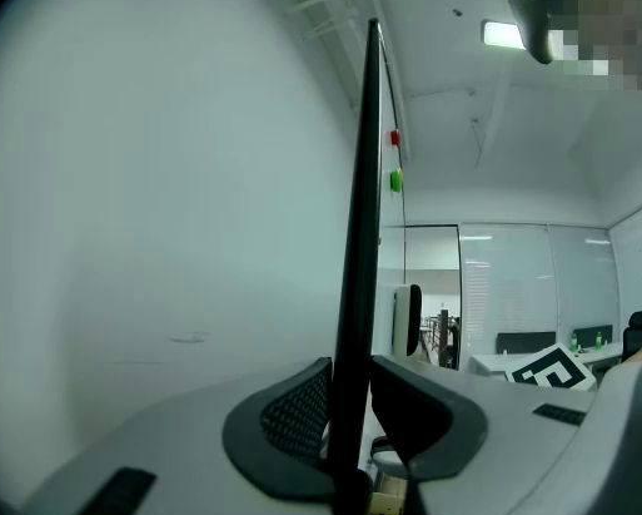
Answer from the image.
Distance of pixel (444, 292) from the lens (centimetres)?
The camera is 208.8 cm from pixel (444, 292).
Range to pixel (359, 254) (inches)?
3.8 in from the camera.
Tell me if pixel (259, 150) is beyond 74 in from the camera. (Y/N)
N.
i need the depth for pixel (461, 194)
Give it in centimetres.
Depth: 199.3 cm.
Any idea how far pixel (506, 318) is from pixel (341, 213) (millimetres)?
Just about 2114 mm.
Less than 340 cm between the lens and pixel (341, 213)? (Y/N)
Y.
